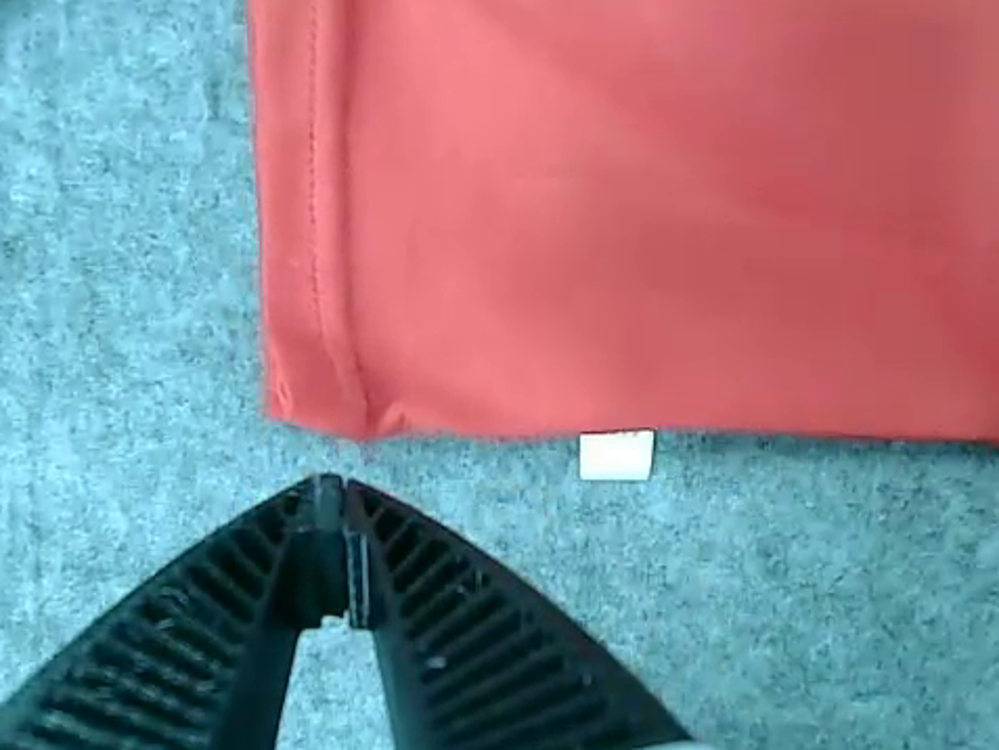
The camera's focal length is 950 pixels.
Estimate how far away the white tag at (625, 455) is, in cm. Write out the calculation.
Real size ≈ 1.6 cm
Endpoints: (579, 455), (654, 455)
Apparent size = 654 − 579 = 75 px
Depth = focal length × real size ÷ apparent size = 950 × 1.6 ÷ 75 = 20.3 cm
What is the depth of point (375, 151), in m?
0.194
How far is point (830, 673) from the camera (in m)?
0.207
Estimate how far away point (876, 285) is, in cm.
19.2
